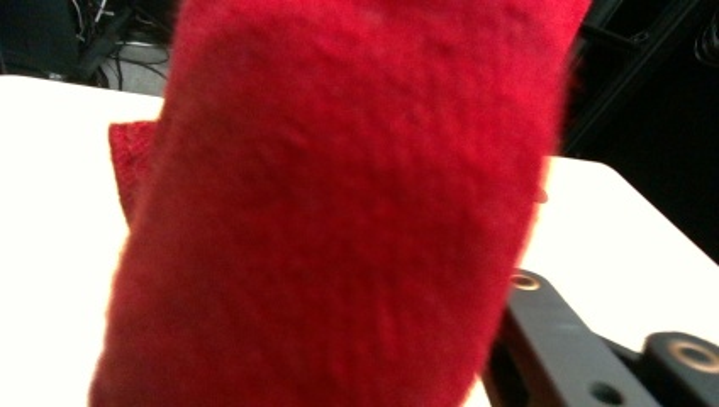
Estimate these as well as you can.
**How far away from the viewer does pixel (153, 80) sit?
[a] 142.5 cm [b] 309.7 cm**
[a] 142.5 cm

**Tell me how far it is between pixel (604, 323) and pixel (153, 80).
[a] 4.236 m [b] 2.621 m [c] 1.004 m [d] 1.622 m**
[d] 1.622 m

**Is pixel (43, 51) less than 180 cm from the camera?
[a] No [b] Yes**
[b] Yes

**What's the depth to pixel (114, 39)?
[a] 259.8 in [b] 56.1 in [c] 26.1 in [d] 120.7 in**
[b] 56.1 in

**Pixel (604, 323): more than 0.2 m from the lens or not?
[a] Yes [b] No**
[a] Yes

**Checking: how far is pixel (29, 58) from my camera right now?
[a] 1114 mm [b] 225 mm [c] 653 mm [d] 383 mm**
[a] 1114 mm

